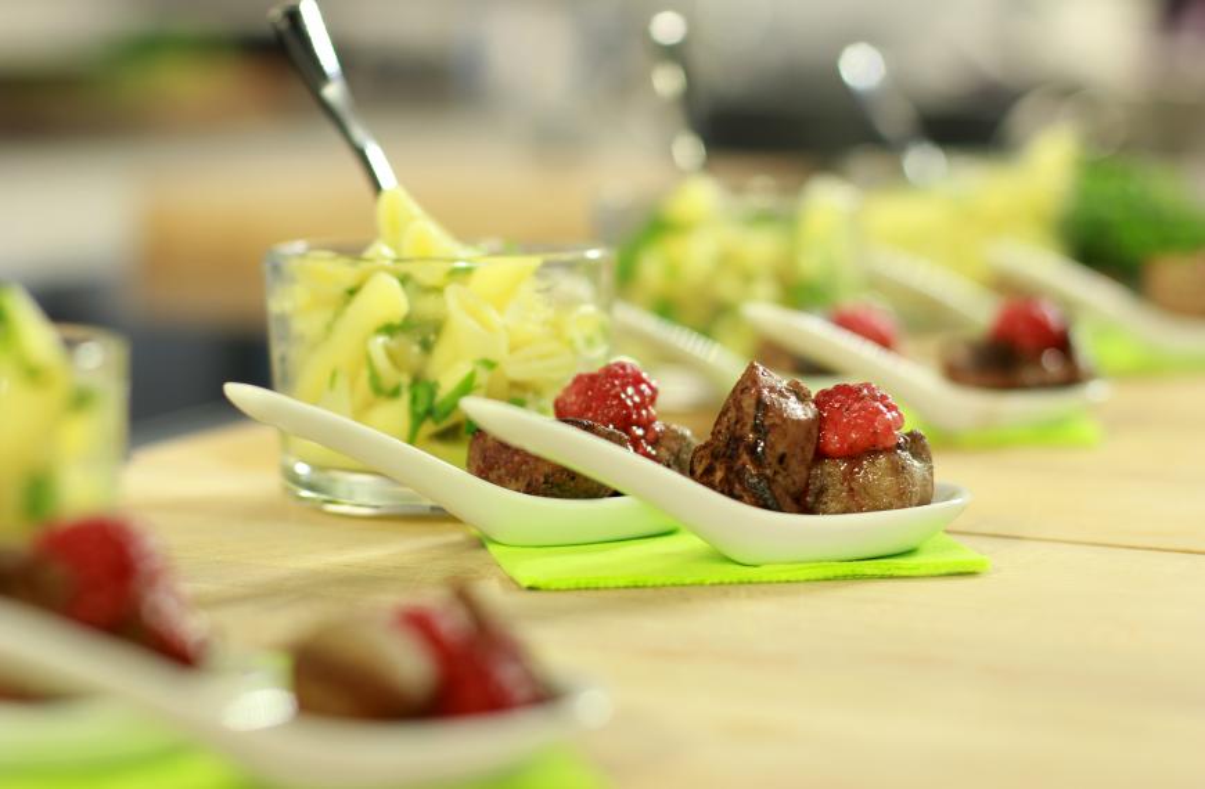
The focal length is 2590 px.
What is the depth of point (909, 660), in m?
0.574
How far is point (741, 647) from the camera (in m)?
0.583
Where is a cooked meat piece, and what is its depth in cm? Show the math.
Position in the image: (535, 467)
Edge pixels: (468, 464), (629, 449)
Span in pixels = √((629 - 468)² + (464 - 449)²) = 162 px
Physical span ≈ 4.2 cm
Distance = focal length · physical span / span in pixels = 2590 · 4.2 / 162 = 67.1 cm
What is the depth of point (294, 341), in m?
0.727
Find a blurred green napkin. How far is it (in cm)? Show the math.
Position in the image: (708, 566)
Edge pixels: (500, 562), (986, 562)
Span in pixels = 986 - 500 = 486 px
Physical span ≈ 12.1 cm
Distance = focal length · physical span / span in pixels = 2590 · 12.1 / 486 = 64.5 cm
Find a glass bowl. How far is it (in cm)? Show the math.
Position in the image: (423, 349)
Edge pixels: (279, 391), (611, 288)
Span in pixels = √((611 - 279)² + (391 - 288)²) = 348 px
Physical span ≈ 9.5 cm
Distance = focal length · physical span / span in pixels = 2590 · 9.5 / 348 = 70.7 cm
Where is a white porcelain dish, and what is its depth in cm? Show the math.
Position in the image: (723, 510)
Edge pixels: (461, 406), (914, 547)
Span in pixels = √((914 - 461)² + (547 - 406)²) = 474 px
Physical span ≈ 11.7 cm
Distance = focal length · physical span / span in pixels = 2590 · 11.7 / 474 = 63.9 cm
